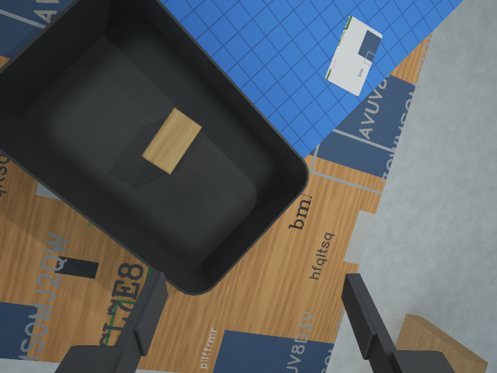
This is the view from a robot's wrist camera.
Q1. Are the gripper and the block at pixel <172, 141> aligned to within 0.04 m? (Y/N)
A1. N

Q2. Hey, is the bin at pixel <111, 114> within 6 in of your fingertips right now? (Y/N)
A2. N

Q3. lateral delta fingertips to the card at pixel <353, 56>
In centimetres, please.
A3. 12.8 cm to the right

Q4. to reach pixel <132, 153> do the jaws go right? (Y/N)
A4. N

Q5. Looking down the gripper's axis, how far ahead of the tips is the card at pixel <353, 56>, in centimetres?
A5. 30.9 cm

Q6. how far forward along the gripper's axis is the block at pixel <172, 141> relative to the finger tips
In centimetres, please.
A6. 17.2 cm

